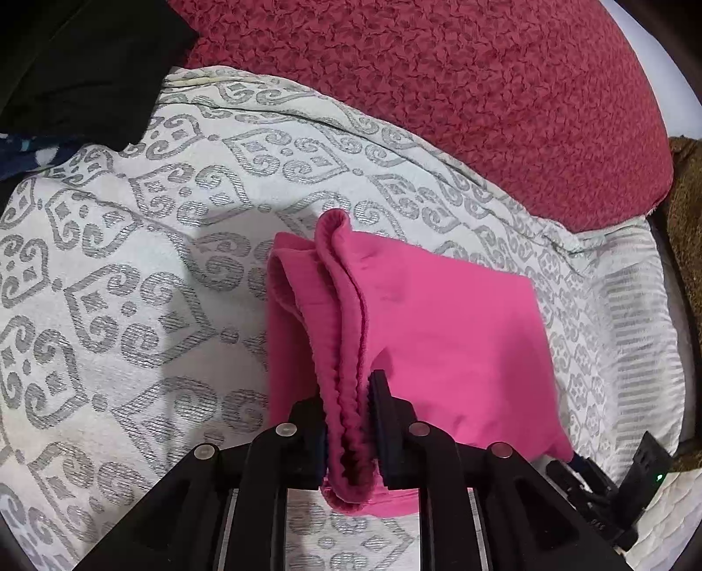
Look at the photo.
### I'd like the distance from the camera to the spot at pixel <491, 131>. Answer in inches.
Estimated at 11.0 in.

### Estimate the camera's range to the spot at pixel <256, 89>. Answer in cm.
Approximately 20.7 cm.

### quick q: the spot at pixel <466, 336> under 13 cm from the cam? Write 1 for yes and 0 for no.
0

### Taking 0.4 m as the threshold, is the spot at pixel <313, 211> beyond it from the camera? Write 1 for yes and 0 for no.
0

